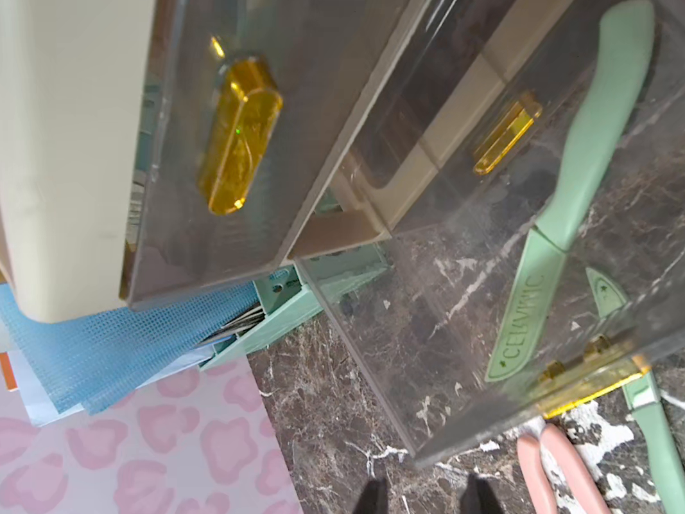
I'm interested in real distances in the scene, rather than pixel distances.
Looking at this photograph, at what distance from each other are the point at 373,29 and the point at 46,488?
2.260ft

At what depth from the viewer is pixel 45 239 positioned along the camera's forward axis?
148 millimetres

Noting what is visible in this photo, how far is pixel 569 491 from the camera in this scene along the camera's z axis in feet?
0.960

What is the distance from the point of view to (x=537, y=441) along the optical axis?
0.999ft

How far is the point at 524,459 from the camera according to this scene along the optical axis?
0.309 metres

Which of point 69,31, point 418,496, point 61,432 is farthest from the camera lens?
point 61,432

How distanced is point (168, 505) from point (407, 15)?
0.702 meters

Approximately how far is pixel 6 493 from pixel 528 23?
2.368 feet

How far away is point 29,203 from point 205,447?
63.9cm

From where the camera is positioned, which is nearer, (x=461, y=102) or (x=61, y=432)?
(x=461, y=102)

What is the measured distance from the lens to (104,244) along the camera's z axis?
6.32 inches

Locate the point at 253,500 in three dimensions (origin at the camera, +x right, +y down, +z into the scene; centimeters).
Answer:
(-12.8, 35.0, 69.8)

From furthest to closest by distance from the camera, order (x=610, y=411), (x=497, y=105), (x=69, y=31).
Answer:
(x=610, y=411) → (x=497, y=105) → (x=69, y=31)

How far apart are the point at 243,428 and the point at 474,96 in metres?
0.661

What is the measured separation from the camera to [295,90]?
5.33 inches

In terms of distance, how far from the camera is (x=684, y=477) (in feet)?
0.739

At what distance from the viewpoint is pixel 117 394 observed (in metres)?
0.408

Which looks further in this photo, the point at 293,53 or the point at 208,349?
the point at 208,349

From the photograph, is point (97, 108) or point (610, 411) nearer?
point (97, 108)

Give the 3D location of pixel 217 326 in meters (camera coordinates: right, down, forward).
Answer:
(-0.113, 0.062, 0.442)

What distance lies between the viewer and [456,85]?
20.4 centimetres

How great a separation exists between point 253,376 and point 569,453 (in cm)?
52.7

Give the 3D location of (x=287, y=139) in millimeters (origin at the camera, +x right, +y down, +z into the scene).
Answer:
(-17, -37, 154)
